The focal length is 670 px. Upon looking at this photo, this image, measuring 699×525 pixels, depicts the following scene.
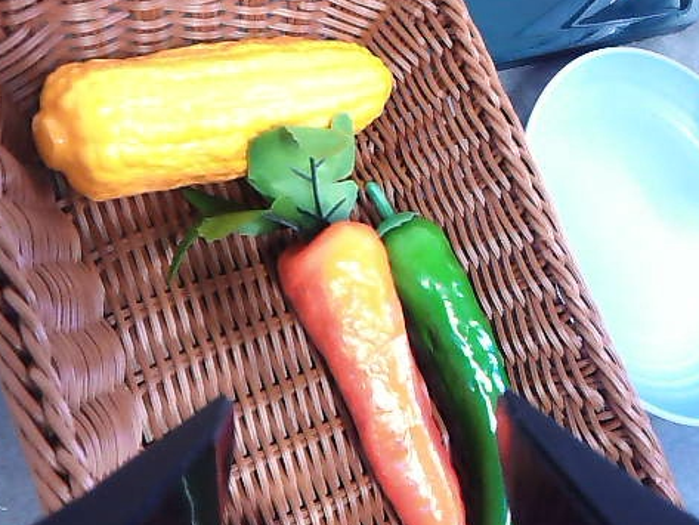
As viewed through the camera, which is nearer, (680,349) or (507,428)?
(507,428)

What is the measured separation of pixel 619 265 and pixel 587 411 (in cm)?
12.5

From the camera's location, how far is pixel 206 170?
0.745 feet

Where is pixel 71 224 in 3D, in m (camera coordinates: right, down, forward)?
(-0.096, -0.013, 0.236)

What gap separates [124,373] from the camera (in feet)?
0.76

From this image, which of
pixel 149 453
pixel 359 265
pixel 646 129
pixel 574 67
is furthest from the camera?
pixel 646 129

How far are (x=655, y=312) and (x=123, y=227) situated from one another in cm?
27.6

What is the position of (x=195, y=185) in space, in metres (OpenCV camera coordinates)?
(-0.058, -0.029, 0.255)

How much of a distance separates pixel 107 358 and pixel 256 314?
0.06 m

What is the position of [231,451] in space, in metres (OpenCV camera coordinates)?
(-0.021, 0.034, 0.121)

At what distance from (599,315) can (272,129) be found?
5.61 inches

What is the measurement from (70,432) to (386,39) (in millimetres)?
193

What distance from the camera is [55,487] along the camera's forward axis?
0.565ft

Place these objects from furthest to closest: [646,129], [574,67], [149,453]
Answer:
[646,129]
[574,67]
[149,453]

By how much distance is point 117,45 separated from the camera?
9.31 inches

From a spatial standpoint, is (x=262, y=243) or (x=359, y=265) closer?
(x=359, y=265)

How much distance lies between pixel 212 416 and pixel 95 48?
0.17m

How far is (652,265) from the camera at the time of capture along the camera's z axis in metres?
0.37

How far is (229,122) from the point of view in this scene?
22.2cm

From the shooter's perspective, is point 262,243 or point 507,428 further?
point 262,243

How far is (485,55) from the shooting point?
26.6cm

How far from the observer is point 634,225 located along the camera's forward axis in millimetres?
370

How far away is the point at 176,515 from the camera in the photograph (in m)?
0.09
